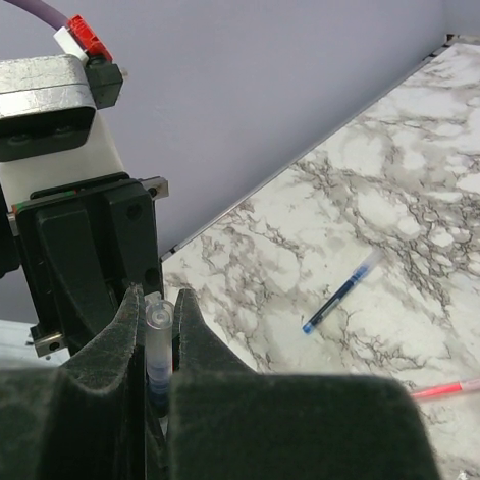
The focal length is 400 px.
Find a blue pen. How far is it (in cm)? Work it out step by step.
Location: (369, 264)
Edges: (305, 332), (380, 252)
Size in pixels = sqrt((380 - 305)^2 + (332 - 252)^2) = 110 px
Actual size: about 14.5 cm
Depth = focal length * actual size / size in pixels = 400 * 14.5 / 110 = 52.7 cm
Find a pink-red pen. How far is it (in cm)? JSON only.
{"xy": [448, 387], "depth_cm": 38.0}
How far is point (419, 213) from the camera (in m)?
0.52
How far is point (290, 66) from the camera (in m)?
0.67
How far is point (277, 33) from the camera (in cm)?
63.4
